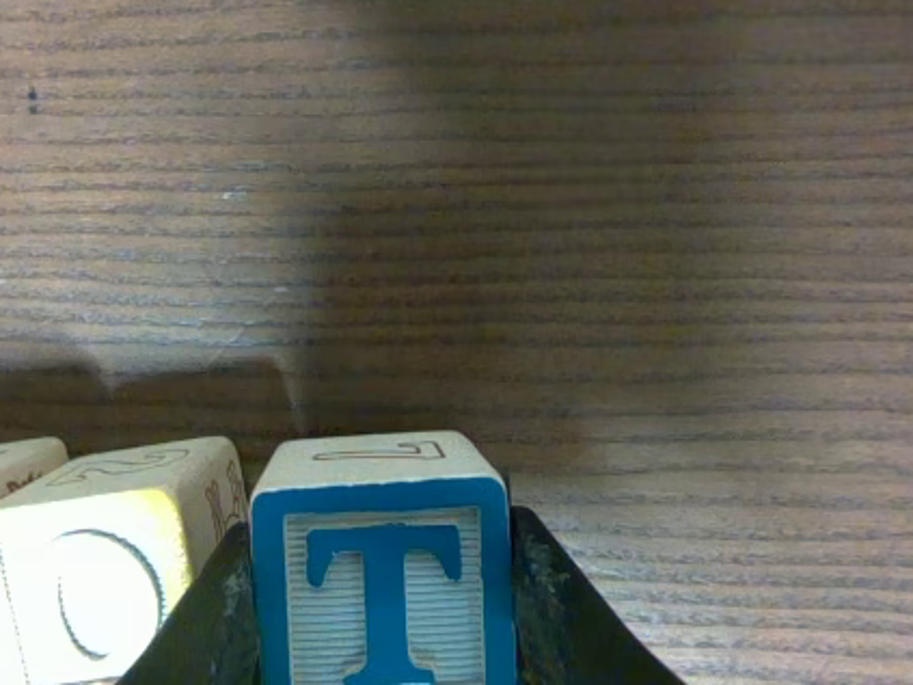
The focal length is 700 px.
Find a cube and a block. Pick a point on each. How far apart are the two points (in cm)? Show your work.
Cube: pixel (93, 545), depth ≈ 9.2 cm
Block: pixel (380, 506), depth ≈ 8.1 cm
Difference in the image plane ≈ 3.8 cm
Depth difference = 9.2 - 8.1 = 1.1 cm
Total distance = √(difference in the image plane² + depth difference²) = √(3.8² + 1.1²) = 4.0 cm
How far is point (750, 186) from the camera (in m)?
0.11
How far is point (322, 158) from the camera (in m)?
0.12
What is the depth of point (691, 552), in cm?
11.6
